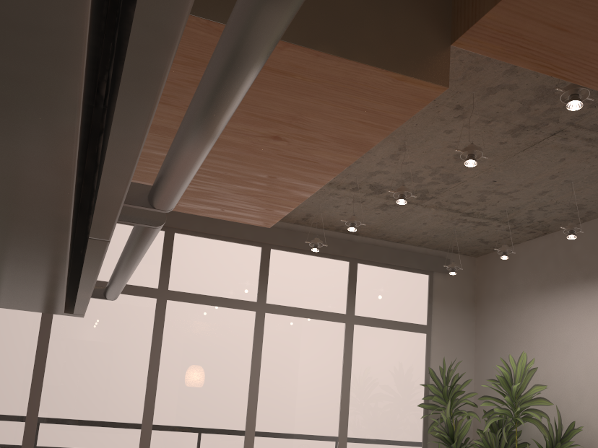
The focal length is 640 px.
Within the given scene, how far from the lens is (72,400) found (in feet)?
18.7

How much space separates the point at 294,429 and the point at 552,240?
327 cm

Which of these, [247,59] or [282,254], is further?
[282,254]

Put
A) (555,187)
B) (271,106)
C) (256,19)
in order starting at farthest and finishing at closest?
(555,187), (271,106), (256,19)

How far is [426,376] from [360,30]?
541 cm

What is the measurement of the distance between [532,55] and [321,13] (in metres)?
0.84

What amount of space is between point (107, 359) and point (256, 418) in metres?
1.57

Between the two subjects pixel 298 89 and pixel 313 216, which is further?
pixel 313 216

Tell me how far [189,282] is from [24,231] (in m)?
5.92

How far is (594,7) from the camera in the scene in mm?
2209

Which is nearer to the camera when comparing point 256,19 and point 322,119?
point 256,19

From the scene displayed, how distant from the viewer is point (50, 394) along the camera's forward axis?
5.66 metres

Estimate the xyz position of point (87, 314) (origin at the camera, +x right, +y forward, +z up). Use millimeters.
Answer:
(-1998, 5947, -856)

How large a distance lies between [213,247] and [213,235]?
0.13m

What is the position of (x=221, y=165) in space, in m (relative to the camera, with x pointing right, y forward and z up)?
(-0.40, 3.34, 0.30)

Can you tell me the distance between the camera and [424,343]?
714 centimetres

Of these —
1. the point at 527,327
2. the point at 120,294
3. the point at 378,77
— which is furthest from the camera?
the point at 527,327

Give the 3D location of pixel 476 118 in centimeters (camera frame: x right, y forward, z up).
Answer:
(117, 432, 69)

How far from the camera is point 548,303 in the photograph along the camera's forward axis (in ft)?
20.9

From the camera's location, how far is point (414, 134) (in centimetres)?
462

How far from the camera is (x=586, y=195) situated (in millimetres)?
5493

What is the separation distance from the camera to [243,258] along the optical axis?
6.63 m

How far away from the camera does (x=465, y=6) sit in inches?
95.7
